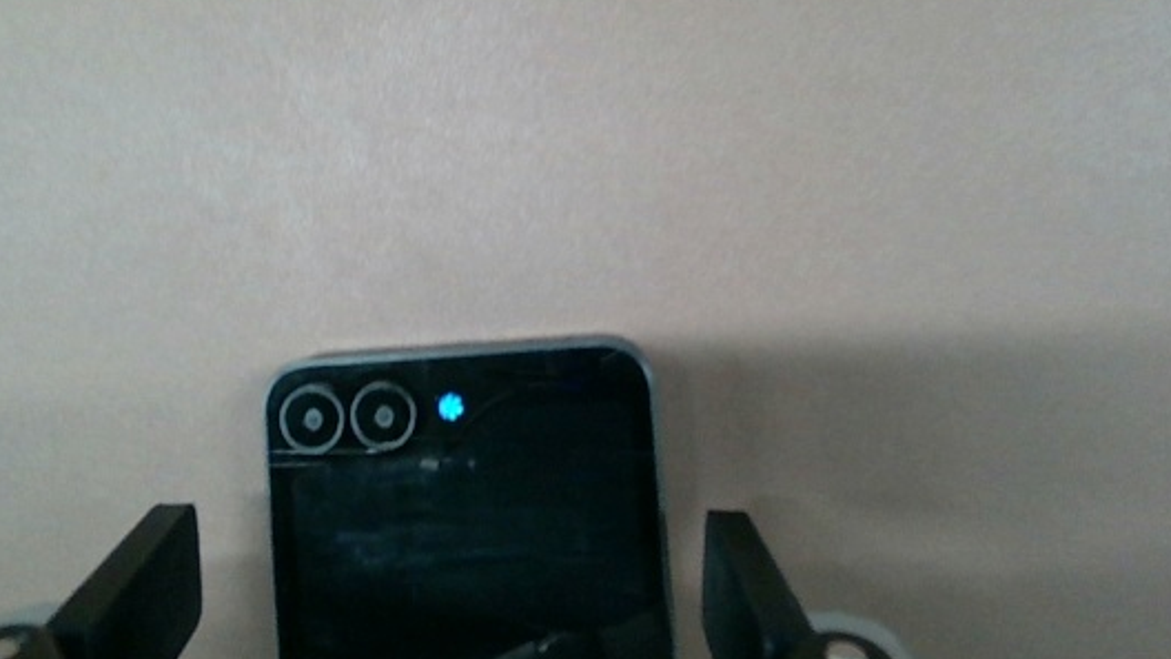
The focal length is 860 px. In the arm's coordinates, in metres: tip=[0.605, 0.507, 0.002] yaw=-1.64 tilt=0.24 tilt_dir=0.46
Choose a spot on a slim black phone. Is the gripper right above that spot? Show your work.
Slim black phone: at (469, 513)
Spot straight below the gripper: (458, 531)
Gap right in the image ≈ 0.003 m
Gap up in the image ≈ 0.004 m
Image right, in the arm's axes = (cos(yaw), sin(yaw)) = (cos(-1.64), sin(-1.64)) = (-0.069, -0.998)
Image up, in the arm's axes = (-sin(yaw), cos(yaw)) = (0.998, -0.069)
Move = gap right × image right + gap up × image up = 0.003 × (-0.069, -0.998) + 0.004 × (0.998, -0.069) = (0.004, -0.003) m
Goal = tip + move = (0.605, 0.507) + (0.004, -0.003) = (0.609, 0.504) m
Length of the move = √(0.004² + (-0.003)²) = 0.005 m
Lined up (within 0.02 m)? 0.005 < 0.02, so yes
